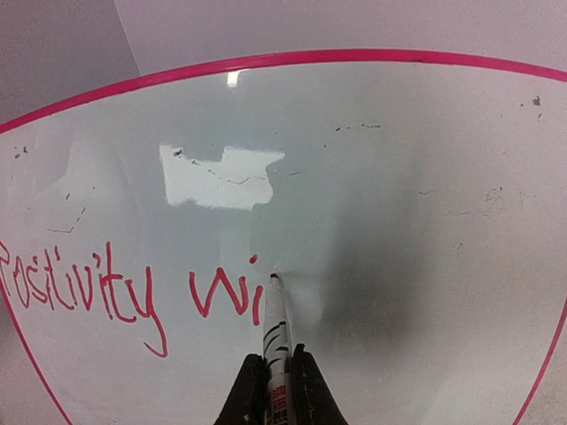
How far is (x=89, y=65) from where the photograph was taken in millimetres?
553

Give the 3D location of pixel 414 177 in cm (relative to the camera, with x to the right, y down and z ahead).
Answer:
(6.2, -1.6, 12.9)

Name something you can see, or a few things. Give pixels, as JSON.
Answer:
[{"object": "marker", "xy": [275, 332]}]

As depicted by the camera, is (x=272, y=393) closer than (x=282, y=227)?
Yes

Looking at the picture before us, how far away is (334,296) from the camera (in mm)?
146

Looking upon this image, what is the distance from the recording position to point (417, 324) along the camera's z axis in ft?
0.478

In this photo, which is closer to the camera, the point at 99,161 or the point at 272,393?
the point at 272,393

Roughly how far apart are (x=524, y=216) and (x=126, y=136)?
21.1 centimetres

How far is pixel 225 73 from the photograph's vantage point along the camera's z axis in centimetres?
12.6

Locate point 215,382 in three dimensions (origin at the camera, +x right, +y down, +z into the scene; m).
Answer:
(-0.038, 0.106, 0.166)

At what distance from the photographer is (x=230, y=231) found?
0.470 ft

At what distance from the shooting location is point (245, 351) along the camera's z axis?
0.519ft

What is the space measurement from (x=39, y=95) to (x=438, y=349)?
0.738 m

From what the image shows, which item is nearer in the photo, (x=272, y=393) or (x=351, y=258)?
(x=272, y=393)

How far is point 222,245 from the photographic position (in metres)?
0.145

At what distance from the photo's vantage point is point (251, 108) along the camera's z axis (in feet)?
0.424

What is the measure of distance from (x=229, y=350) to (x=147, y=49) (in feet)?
2.423

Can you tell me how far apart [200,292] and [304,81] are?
4.53 inches
